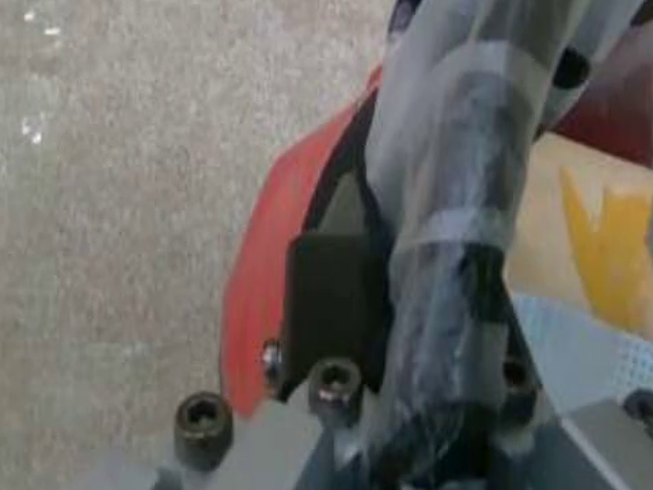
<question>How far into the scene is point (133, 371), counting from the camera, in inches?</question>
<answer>15.0 in</answer>
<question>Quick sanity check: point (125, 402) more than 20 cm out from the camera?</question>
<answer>yes</answer>
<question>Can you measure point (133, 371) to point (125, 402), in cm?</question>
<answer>1.4 cm</answer>
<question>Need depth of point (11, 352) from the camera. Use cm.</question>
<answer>35.7 cm</answer>
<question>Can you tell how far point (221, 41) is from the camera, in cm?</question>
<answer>47.0 cm</answer>
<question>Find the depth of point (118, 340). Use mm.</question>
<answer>382 mm</answer>
